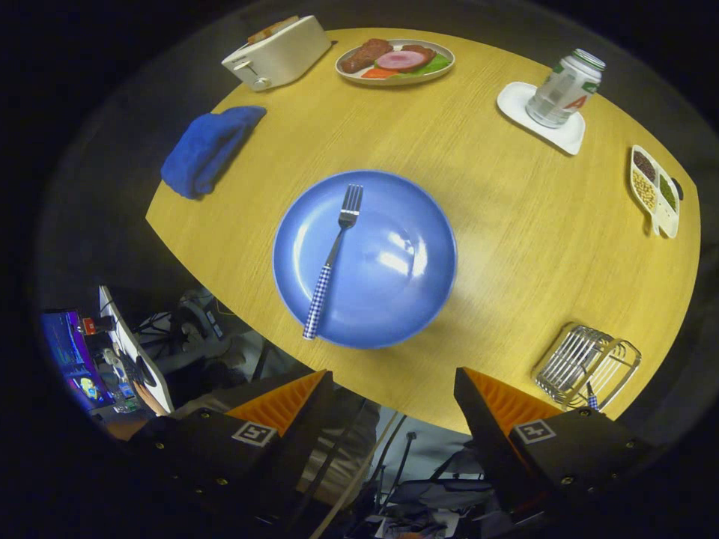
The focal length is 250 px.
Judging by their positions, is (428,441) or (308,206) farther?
(428,441)

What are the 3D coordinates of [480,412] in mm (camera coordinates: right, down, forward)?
(55, 78, 87)

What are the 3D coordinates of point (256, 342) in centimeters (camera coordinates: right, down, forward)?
(-49.1, 37.7, 103.0)

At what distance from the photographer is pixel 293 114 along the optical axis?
0.955 ft

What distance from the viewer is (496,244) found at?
0.227 meters

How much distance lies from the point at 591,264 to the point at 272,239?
390 millimetres

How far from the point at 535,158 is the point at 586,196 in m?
0.086

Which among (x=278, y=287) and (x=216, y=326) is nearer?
(x=278, y=287)

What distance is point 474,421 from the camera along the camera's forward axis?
91 millimetres

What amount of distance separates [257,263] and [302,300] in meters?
0.091

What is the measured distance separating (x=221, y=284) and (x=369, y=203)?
238 mm

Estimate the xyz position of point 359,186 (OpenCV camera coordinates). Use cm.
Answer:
(-0.2, -10.3, 25.1)

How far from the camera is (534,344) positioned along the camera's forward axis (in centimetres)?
21.2

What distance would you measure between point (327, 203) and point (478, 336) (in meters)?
0.233

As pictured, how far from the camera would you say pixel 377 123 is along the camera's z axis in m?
0.260

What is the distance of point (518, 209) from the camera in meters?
0.220

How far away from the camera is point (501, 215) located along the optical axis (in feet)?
0.740

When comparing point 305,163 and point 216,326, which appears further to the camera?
point 216,326

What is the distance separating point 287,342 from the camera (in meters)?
0.288

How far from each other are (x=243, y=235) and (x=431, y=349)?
0.923 feet

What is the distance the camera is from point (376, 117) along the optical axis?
10.27 inches
